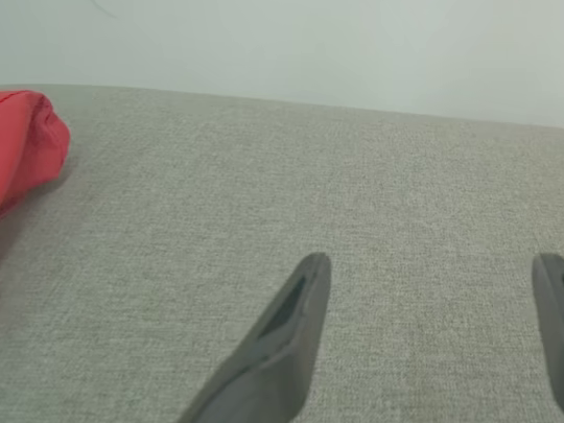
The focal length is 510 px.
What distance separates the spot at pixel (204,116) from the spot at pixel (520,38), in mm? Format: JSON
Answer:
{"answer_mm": 320}
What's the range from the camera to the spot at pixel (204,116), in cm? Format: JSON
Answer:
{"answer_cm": 35}
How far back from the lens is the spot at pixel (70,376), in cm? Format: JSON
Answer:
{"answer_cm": 18}
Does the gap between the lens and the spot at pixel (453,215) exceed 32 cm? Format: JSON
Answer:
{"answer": false}
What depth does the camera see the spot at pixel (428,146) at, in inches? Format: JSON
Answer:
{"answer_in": 12}
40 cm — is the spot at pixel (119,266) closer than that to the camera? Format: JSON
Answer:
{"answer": true}
